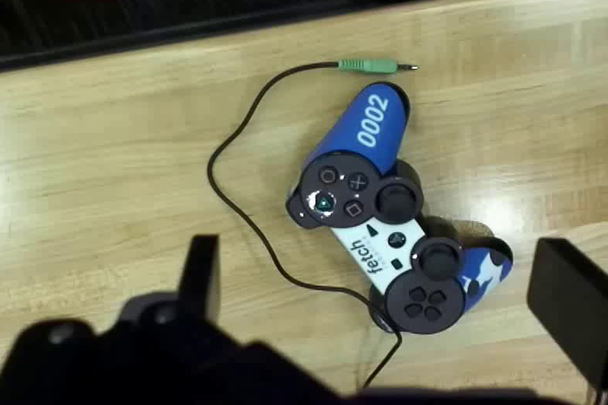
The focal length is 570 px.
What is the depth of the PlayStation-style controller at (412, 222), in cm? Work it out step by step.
Real span ≈ 13.9 cm
Edges: (327, 134), (483, 295)
Apparent span = √((483 - 327)² + (295 - 134)²) = 224 px
Depth = focal length × real span / apparent span = 570 × 13.9 / 224 = 35.4 cm
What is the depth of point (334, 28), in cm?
33.9
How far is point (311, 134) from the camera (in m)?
0.36
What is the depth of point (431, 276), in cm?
33.1
